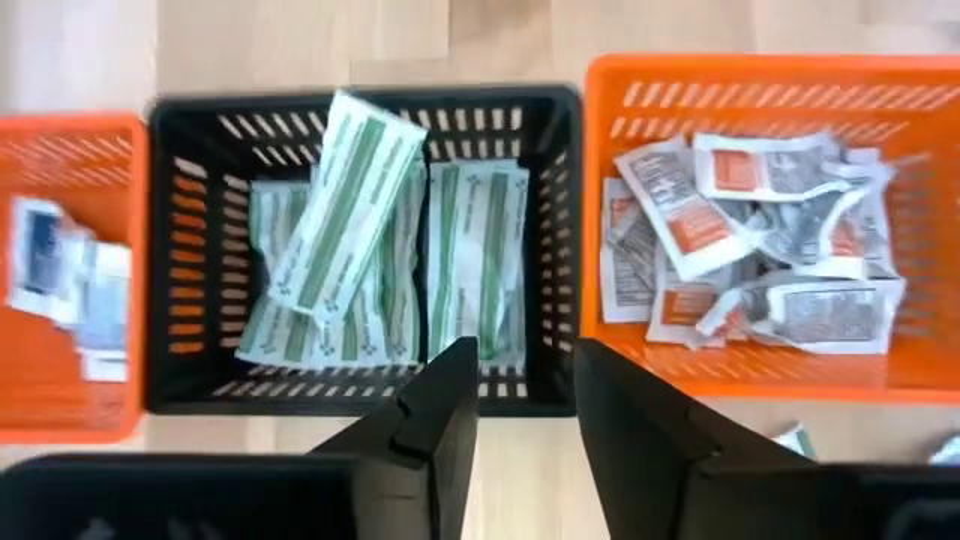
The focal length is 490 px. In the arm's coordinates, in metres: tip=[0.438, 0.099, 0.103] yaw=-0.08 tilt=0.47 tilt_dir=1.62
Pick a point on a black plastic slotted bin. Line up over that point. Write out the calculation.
Black plastic slotted bin: at (450, 135)
Spot straight below the gripper: (524, 347)
Error right in the picture ≈ -0.028 m
Error up in the picture ≈ 0.082 m
Picture right, in the arm's axes = (cos(yaw), sin(yaw)) = (cos(-0.08), sin(-0.08)) = (0.997, -0.080)
Picture up, in the arm's axes = (-sin(yaw), cos(yaw)) = (0.080, 0.997)
Move = error right × picture right + error up × picture up = -0.028 × (0.997, -0.080) + 0.082 × (0.080, 0.997) = (-0.021, 0.084) m
Target = tip + move = (0.438, 0.099) + (-0.021, 0.084) = (0.417, 0.183) m
Distance to move = √((-0.021)² + 0.084²) = 0.087 m
Lined up to begin with (within 0.02 m)? 0.087 ≥ 0.02, so no
